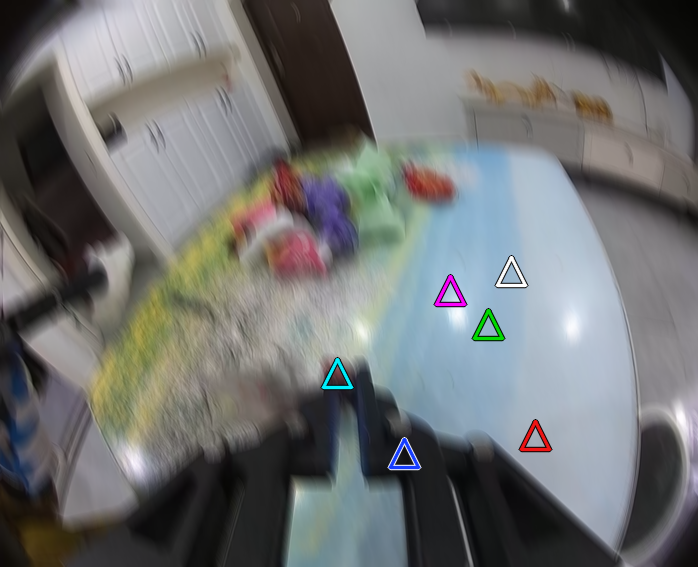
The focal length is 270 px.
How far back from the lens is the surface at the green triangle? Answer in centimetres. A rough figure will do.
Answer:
16 centimeters
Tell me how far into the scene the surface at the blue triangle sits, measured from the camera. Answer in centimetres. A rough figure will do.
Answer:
7 centimeters
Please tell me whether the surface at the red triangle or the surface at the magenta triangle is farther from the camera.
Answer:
the surface at the magenta triangle
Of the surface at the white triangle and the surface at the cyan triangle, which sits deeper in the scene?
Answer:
the surface at the white triangle
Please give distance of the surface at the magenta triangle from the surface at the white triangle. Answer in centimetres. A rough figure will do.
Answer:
6 centimeters
